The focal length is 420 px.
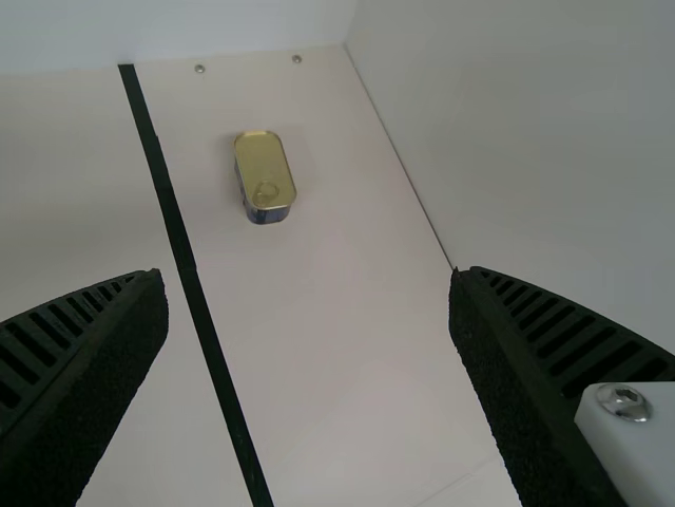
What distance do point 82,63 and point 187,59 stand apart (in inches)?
4.90

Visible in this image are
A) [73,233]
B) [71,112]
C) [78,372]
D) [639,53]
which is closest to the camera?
[78,372]

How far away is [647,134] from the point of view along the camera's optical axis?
1.009ft

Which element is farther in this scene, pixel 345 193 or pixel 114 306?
pixel 345 193

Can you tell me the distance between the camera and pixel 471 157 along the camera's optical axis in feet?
1.535

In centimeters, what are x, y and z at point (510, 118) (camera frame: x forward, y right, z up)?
(40.8, 17.1, 13.3)

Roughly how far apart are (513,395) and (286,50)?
0.630 metres

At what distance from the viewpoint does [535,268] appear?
430 millimetres

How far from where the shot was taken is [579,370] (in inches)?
2.84

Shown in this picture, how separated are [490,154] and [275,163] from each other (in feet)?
0.777

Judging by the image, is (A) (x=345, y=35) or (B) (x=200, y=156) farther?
(A) (x=345, y=35)

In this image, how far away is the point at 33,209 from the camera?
17.00 inches

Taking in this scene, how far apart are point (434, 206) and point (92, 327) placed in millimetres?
500

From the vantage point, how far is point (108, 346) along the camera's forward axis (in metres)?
0.083

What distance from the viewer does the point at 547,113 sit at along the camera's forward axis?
37.2 cm

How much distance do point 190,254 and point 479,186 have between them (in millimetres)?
332

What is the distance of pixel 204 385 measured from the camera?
0.411 m

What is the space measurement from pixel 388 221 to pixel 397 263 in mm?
59

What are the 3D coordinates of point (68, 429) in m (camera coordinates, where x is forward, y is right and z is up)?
(0.070, -0.046, -0.030)

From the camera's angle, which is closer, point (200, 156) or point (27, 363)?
point (27, 363)

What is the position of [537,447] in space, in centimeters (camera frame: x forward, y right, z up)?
(6.7, 3.2, -3.1)

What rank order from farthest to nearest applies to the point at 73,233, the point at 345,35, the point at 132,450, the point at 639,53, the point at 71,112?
1. the point at 345,35
2. the point at 71,112
3. the point at 73,233
4. the point at 132,450
5. the point at 639,53

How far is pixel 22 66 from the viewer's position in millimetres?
477
